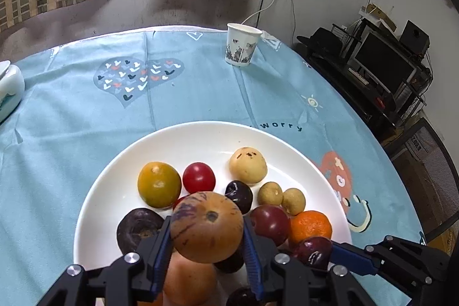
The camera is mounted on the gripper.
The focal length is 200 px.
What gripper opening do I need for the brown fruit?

Measured across, the brown fruit comes to 39 mm.

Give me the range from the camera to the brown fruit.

Along the camera's viewing axis, the brown fruit is 96 mm out.

